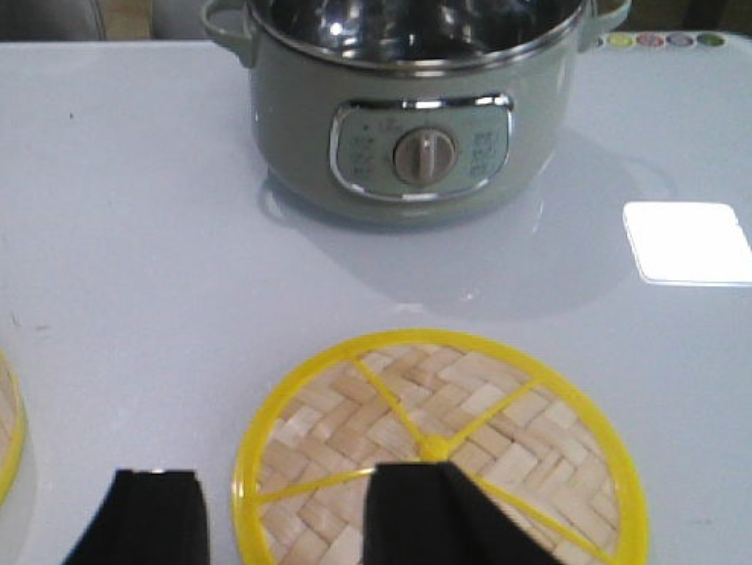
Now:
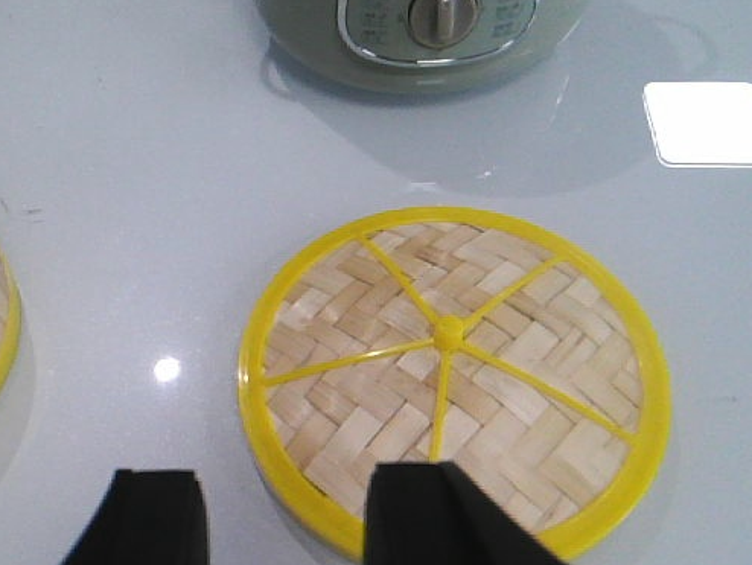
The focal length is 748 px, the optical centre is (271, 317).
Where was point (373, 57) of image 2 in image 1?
[362, 191]
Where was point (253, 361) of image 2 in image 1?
[247, 477]
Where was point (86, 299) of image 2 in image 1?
[88, 413]
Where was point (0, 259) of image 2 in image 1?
[9, 375]
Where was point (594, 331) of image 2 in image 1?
[571, 453]
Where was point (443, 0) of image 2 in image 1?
[424, 144]
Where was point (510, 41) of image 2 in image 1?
[485, 180]
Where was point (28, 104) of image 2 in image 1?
[41, 225]
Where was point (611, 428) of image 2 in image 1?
[590, 550]
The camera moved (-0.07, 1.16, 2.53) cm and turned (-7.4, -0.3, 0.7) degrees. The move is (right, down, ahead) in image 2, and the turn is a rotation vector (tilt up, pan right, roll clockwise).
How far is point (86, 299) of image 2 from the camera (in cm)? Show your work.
Same point in image 1: (88, 413)
Lens distortion: small
Without the rotation = (88, 413) rotated by (7.4, 0.3, -0.7) degrees = (94, 318)
Disparity in y = 318 − 299 = 19 px
Pixels from centre = 318 − 317 = 1 px
Depth = (focal length × move down − pixels from centre × move ahead) / disparity = (748 × 1.16 − 1 × 2.53) / 19 = (867.68 − 2.53) / 19 = 865.15 / 19 = 45.5 cm
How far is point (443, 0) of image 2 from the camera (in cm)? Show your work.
Same point in image 1: (424, 144)
Lens distortion: small
Without the rotation = (424, 144) rotated by (7.4, 0.3, -0.7) degrees = (431, 36)
Disparity in y = 36 − 0 = 36 px
Pixels from centre = 36 − 317 = -281 px
Depth = (focal length × move down − pixels from centre × move ahead) / disparity = (748 × 1.16 − (-281) × 2.53) / 36 = (867.68 − (-710.93)) / 36 = 1578.61 / 36 = 43.9 cm
